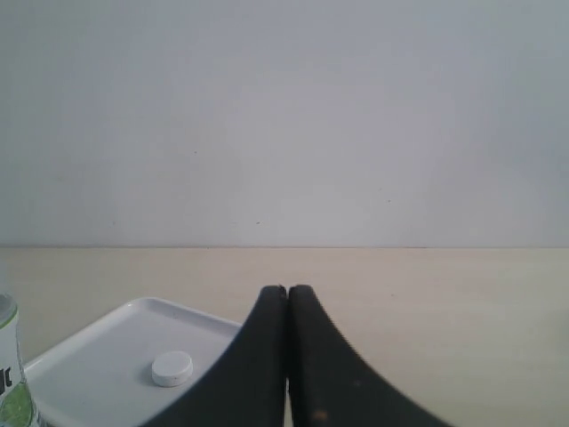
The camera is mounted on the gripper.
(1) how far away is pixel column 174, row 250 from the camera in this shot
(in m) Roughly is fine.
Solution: ~0.73 metres
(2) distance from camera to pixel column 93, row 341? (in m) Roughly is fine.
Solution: ~0.49 metres
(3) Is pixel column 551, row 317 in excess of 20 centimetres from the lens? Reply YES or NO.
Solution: YES
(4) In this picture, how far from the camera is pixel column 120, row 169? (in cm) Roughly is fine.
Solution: ~70 centimetres
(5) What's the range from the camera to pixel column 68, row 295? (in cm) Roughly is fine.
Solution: ~60 centimetres
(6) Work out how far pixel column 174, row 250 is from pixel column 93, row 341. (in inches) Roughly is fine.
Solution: ~10 inches
